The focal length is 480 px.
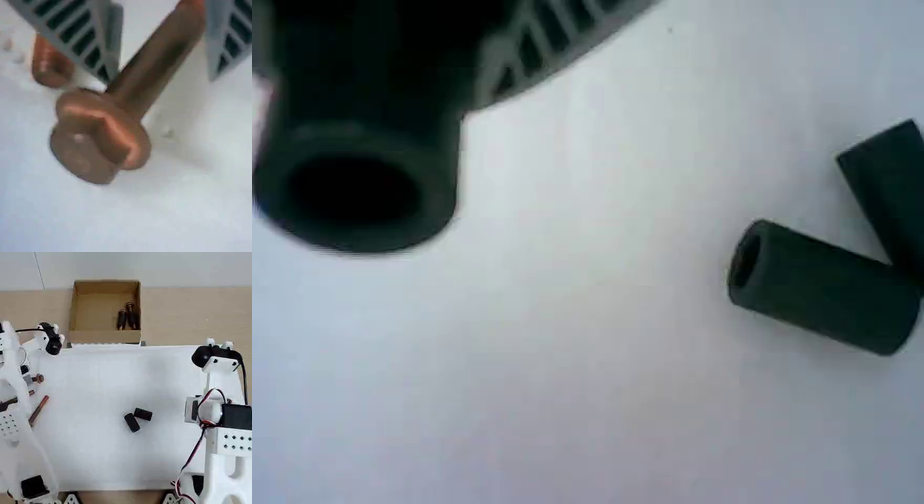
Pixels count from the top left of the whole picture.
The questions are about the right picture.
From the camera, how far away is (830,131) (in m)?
0.207

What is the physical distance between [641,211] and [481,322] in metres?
0.092

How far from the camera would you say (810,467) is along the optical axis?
225 mm

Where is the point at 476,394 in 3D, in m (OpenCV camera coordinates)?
(-0.051, 0.073, 0.232)

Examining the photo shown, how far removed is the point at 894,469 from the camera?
0.222 metres

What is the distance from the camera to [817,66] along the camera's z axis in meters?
0.205

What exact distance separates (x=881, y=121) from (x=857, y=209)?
0.039 metres

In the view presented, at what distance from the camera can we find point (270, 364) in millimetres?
237

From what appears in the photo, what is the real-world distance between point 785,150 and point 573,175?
9.4 centimetres

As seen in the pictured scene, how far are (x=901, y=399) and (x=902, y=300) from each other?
0.213 ft

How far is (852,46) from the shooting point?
0.664ft

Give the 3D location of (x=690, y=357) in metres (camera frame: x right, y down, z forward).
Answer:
(0.051, 0.053, 0.223)

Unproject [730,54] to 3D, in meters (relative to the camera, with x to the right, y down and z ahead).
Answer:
(0.064, -0.082, 0.207)

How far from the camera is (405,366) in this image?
23.3cm

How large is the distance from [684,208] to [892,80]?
0.334ft

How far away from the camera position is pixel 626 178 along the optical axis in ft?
0.708

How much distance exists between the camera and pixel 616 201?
0.217 metres

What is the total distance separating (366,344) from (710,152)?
0.611 feet
